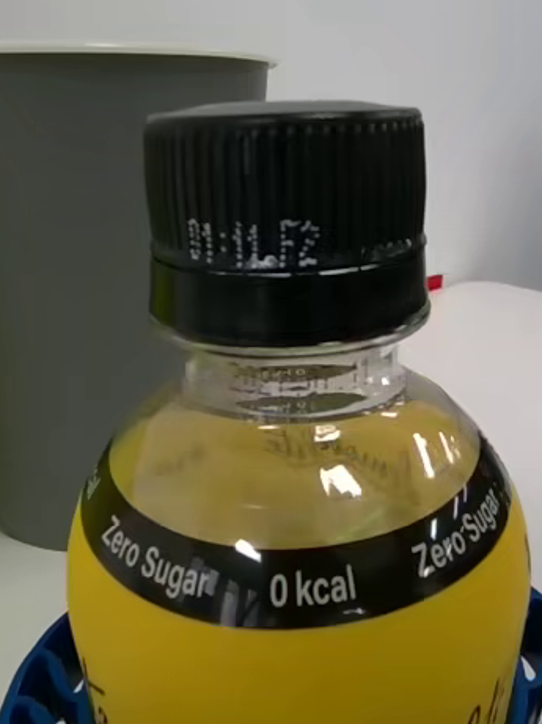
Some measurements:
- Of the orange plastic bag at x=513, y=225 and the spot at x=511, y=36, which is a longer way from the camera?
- I can't see the orange plastic bag here.
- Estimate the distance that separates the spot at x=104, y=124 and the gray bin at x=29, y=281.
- 7.1 centimeters
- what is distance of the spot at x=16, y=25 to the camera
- 38.2 centimeters
